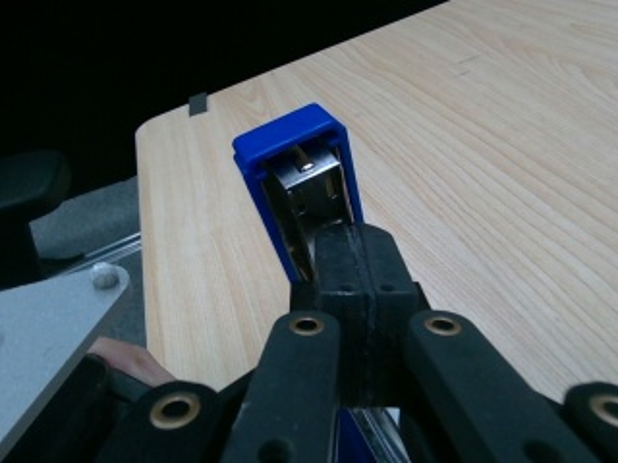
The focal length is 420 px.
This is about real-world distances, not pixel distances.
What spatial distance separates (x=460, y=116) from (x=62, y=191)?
31.9 cm

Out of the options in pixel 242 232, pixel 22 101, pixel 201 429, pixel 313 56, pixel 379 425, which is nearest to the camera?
pixel 201 429

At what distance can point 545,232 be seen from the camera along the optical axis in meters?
0.221

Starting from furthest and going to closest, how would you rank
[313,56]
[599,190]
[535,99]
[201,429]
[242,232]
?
[313,56]
[535,99]
[242,232]
[599,190]
[201,429]

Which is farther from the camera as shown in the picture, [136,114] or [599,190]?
[136,114]

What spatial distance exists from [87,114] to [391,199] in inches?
46.43

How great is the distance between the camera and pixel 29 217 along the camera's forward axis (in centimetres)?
32.1

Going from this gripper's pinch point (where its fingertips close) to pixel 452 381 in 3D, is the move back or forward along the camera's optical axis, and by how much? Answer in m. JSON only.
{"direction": "back", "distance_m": 0.055}

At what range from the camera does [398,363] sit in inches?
3.16

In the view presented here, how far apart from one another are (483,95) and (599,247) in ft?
0.558

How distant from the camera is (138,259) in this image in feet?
4.315

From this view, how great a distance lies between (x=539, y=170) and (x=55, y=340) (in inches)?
10.57

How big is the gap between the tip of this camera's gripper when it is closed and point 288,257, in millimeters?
32

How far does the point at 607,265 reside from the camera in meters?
0.198

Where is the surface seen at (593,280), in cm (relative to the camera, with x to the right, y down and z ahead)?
(13.4, 2.3, 19.4)

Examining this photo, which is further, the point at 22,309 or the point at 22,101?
the point at 22,101

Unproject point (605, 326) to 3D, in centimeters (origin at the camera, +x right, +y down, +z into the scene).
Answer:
(12.7, 4.1, 17.8)

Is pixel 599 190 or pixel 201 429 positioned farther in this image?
pixel 599 190

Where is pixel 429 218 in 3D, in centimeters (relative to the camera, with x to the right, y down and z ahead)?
(7.2, -0.7, 25.0)

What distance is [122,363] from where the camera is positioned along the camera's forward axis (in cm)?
13.5

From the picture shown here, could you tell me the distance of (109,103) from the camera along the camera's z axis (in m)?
1.176

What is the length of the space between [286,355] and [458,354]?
0.086 ft

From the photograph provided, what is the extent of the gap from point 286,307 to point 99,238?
1434mm

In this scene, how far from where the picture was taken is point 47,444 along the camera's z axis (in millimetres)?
83

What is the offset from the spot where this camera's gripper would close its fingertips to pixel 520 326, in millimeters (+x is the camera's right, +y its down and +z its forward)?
(85, 37, 75)

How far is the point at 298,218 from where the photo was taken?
0.120m

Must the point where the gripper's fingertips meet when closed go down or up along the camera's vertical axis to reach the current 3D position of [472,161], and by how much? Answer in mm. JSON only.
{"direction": "up", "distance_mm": 53}
